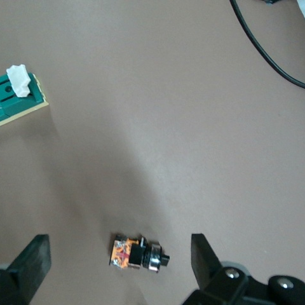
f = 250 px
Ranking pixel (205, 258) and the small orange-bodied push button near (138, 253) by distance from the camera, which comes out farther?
The small orange-bodied push button near (138, 253) is the more distant one.
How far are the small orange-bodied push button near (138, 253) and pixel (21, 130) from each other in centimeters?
I get 24 centimetres.
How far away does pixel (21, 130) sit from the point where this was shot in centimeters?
34 centimetres.
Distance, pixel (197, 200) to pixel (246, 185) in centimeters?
Around 7 centimetres.
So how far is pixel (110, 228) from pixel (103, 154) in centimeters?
Best guess: 11 centimetres.
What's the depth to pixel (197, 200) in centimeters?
Depth: 36 centimetres.
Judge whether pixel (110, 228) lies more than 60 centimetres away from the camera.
nope
